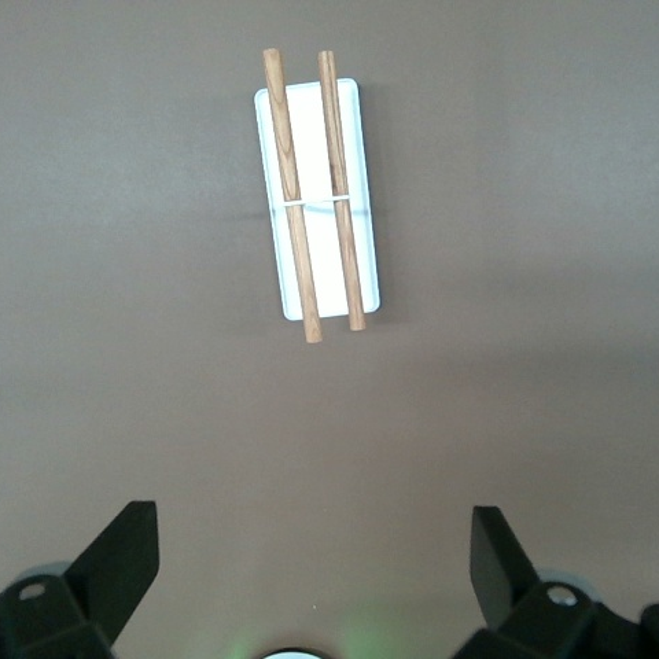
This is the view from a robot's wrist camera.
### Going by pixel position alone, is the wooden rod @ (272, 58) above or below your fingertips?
Above.

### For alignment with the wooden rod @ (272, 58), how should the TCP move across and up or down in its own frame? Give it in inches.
Left: 2.0 in, then up: 10.2 in.

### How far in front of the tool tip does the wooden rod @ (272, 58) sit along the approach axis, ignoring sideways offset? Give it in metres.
Roughly 0.277 m.

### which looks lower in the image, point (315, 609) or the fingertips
Point (315, 609).

